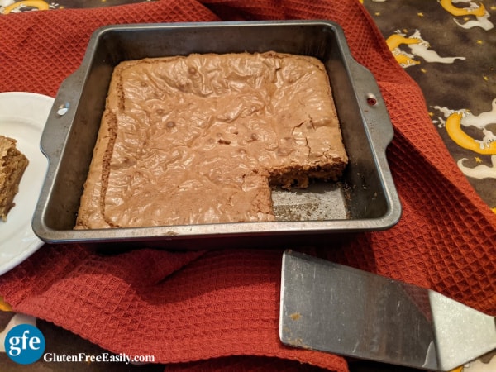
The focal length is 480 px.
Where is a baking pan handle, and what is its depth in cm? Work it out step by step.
Position in the image: (61, 118)
Edges: (49, 171), (76, 70)
Apparent size = √((76 − 49)² + (171 − 70)²) = 105 px
True size ≈ 7.3 cm
Distance from the camera = focal length × true size ÷ apparent size = 480 × 7.3 ÷ 105 = 33.4 cm
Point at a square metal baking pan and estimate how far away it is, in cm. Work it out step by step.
Position in the image: (293, 207)
Edges: (45, 132), (389, 142)
Apparent size = √((389 − 45)² + (142 − 132)²) = 344 px
True size ≈ 25.3 cm
Distance from the camera = focal length × true size ÷ apparent size = 480 × 25.3 ÷ 344 = 35.3 cm
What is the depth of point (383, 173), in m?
0.317
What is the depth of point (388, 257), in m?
0.334
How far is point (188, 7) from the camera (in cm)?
44.4
